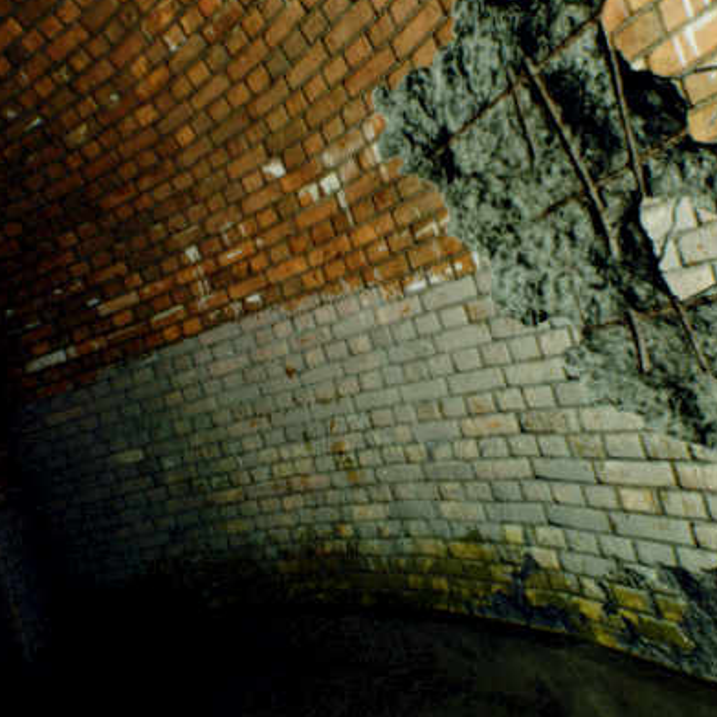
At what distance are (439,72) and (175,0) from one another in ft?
4.47

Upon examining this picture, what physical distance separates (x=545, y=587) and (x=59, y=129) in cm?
337

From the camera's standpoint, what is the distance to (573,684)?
2279mm

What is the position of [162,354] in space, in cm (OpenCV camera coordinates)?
(-119, -2, 348)

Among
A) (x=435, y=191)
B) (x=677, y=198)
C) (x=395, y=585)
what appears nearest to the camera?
(x=677, y=198)

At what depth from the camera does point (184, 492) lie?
3585 mm

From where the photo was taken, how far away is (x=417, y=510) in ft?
9.24

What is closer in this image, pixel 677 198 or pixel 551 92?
pixel 677 198

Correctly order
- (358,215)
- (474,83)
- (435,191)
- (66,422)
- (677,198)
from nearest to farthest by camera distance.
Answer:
1. (677,198)
2. (474,83)
3. (435,191)
4. (358,215)
5. (66,422)

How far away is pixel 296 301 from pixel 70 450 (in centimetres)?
201

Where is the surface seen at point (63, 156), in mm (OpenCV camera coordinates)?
(-1705, -1162, 3282)

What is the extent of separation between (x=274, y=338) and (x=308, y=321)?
265 millimetres

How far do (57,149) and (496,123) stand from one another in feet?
8.42

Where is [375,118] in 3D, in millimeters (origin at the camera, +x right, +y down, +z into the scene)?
(60, -971, 2367)

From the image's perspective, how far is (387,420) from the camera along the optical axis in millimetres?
2810

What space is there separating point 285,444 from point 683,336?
209cm

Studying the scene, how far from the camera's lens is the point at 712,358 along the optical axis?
1.63 meters

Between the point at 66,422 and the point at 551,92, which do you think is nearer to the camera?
the point at 551,92

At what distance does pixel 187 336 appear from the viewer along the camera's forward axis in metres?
3.37

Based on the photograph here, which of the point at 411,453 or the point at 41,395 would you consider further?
the point at 41,395

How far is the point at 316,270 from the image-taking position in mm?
2845

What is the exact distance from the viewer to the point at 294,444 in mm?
3187

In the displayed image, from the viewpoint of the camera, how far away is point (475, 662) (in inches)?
103
